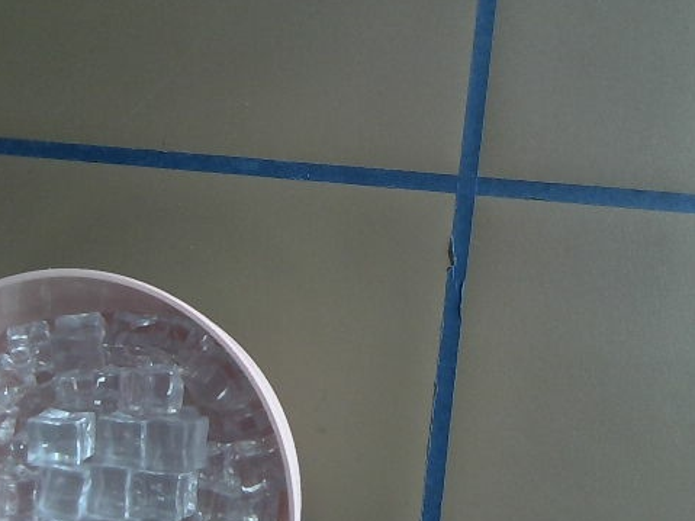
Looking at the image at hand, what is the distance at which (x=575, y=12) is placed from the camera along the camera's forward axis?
1.184 ft

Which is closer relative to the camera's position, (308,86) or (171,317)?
(171,317)

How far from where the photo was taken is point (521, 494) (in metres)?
0.343

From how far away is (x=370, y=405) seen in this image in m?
0.360

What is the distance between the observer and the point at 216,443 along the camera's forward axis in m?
0.315

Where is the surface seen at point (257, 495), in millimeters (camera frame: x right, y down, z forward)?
(-41, 108, 309)

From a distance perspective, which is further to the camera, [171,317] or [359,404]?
[359,404]

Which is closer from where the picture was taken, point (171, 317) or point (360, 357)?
point (171, 317)

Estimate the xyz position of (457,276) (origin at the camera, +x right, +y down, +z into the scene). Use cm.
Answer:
(6.0, 0.9, 35.9)

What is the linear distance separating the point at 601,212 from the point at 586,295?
0.045 m

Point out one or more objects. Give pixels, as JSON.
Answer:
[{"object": "large round pink bowl", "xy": [282, 489]}]

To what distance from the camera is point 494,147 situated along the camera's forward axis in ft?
1.187

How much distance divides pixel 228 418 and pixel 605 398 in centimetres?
19.2

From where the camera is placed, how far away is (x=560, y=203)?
35.3cm

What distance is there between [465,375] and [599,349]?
72mm

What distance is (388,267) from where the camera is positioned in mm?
366

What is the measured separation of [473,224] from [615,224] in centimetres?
7.5

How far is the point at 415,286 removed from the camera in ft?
1.189
